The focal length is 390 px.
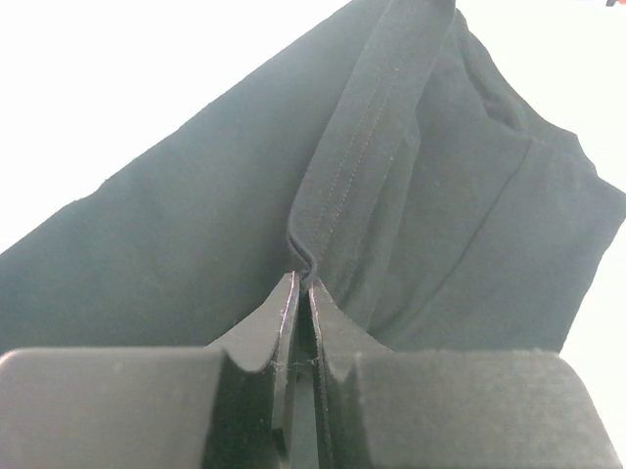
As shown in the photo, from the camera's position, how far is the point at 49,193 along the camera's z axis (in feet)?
0.597

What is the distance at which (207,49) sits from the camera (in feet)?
0.758

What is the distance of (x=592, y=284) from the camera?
29.3cm

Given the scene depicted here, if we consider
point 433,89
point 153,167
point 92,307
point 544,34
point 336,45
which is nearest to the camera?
point 92,307

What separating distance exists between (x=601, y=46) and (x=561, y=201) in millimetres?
203

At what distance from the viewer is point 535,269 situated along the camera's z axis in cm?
27.3

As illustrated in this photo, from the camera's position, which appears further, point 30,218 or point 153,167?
point 153,167

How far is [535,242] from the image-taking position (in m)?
0.279

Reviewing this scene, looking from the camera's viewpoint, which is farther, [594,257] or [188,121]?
[594,257]

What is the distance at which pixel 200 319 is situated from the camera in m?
0.190

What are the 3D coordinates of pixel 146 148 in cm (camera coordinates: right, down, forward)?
(-8.5, -4.8, 20.4)

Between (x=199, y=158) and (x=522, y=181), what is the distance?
0.775 feet

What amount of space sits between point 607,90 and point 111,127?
44.1 cm

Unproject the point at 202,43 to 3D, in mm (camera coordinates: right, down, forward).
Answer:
(-62, -118, 231)

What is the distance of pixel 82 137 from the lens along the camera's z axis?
0.193 metres

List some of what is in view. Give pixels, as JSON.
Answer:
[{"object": "stitched hem", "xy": [362, 147]}]

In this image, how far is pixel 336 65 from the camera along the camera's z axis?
25.5cm

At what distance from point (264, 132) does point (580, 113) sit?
0.302m
